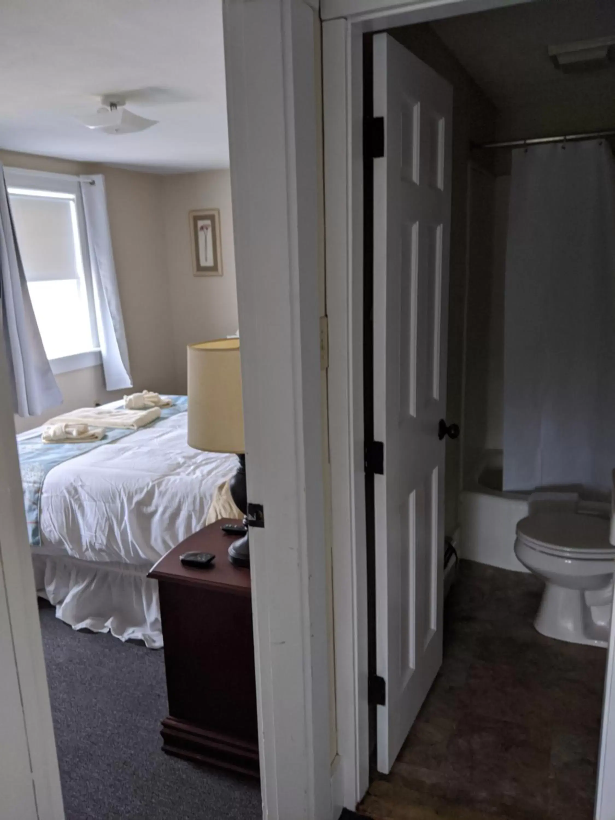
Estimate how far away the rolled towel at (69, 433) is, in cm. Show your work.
Opposite edges: (42, 433), (105, 433)
Real size across the line of sight ≈ 33.0 cm
Size in pixels = 105 - 42 = 63 px
Focal length ≈ 660 px
Depth = focal length * real size / size in pixels = 660 * 33.0 / 63 = 345.7 cm
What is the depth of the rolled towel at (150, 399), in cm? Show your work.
Opposite edges: (124, 405), (171, 400)
Real size across the line of sight ≈ 29.8 cm
Size in pixels = sqrt((171 - 124)^2 + (405 - 400)^2) = 47 px
Depth = focal length * real size / size in pixels = 660 * 29.8 / 47 = 418.5 cm
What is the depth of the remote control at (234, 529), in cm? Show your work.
Opposite edges: (221, 527), (247, 531)
Real size across the line of sight ≈ 8.4 cm
Size in pixels = sqrt((247 - 221)^2 + (531 - 527)^2) = 26 px
Depth = focal length * real size / size in pixels = 660 * 8.4 / 26 = 213.2 cm
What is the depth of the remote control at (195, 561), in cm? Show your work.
Opposite edges: (179, 558), (213, 561)
Real size across the line of sight ≈ 10.1 cm
Size in pixels = sqrt((213 - 179)^2 + (561 - 558)^2) = 34 px
Depth = focal length * real size / size in pixels = 660 * 10.1 / 34 = 196.1 cm
